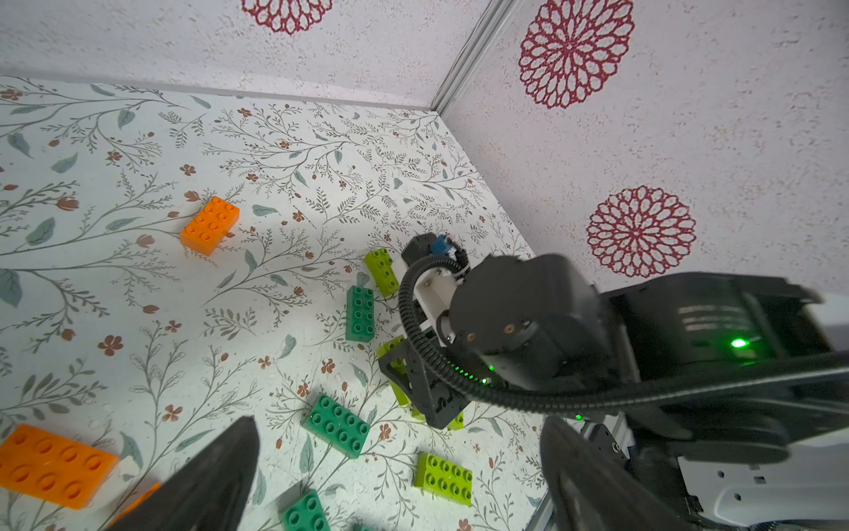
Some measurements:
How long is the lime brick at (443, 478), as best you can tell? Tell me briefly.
close to 6.9 cm

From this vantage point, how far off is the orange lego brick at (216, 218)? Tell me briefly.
Approximately 34.8 cm.

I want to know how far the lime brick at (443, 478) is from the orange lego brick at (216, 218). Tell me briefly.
Looks like 37.9 cm.

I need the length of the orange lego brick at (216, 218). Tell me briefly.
Looks like 6.4 cm.

